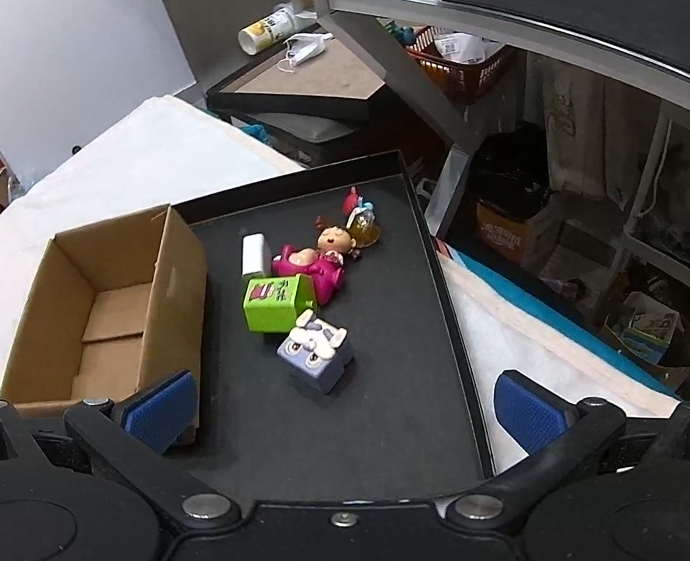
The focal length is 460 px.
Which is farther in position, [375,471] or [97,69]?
[97,69]

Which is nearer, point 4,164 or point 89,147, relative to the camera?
point 89,147

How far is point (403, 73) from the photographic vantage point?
52.4 centimetres

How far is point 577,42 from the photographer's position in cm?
24.0

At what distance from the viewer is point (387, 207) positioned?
465mm

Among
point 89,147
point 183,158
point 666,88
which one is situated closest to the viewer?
point 666,88

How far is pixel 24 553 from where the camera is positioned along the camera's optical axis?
40 mm

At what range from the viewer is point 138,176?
2.035 feet

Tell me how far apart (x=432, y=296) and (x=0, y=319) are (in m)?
0.55

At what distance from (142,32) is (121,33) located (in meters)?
0.08

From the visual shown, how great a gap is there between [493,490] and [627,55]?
27.4 cm

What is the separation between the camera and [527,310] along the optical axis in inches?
14.39

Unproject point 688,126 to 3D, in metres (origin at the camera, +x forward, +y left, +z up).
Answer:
(0.414, -0.406, 0.177)

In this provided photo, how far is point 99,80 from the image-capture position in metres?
1.40

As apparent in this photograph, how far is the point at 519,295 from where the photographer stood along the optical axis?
386mm

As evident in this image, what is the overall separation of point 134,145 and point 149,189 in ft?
0.51

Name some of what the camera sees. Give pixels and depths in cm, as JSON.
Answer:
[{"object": "cluttered desk", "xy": [642, 19], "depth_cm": 23.9}, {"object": "white block", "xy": [255, 252], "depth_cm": 41.8}, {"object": "low black-framed table", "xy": [306, 81], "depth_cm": 73.3}, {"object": "purple cube toy", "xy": [316, 352], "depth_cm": 34.1}, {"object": "black tray", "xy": [393, 411], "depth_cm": 33.9}, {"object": "green cube toy", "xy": [275, 303], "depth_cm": 36.4}]

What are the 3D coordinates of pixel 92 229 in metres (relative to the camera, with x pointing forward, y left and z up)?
(0.407, 0.248, 0.049)
